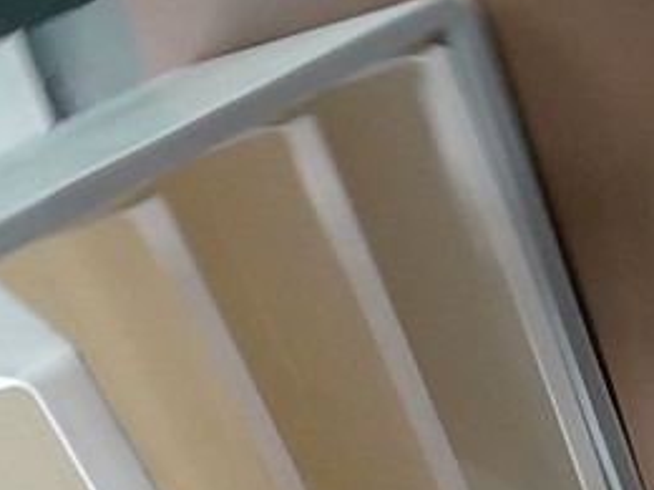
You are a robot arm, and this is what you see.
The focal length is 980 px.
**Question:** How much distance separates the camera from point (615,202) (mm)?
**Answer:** ~382 millimeters

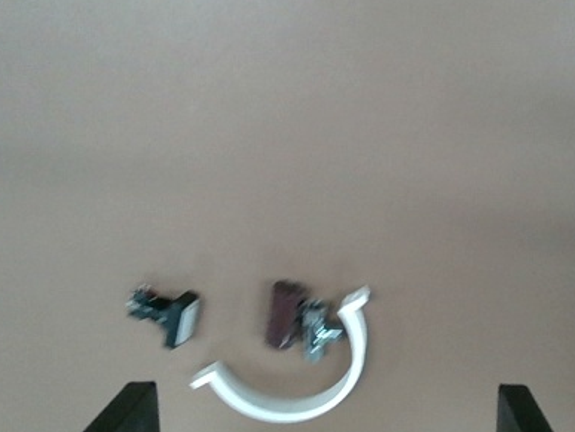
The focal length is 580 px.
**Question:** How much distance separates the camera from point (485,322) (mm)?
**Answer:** ~537 millimeters

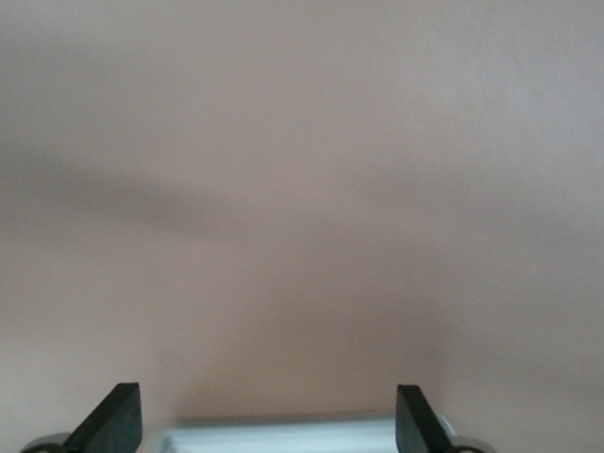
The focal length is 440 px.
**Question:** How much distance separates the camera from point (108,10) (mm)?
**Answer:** ~298 millimeters

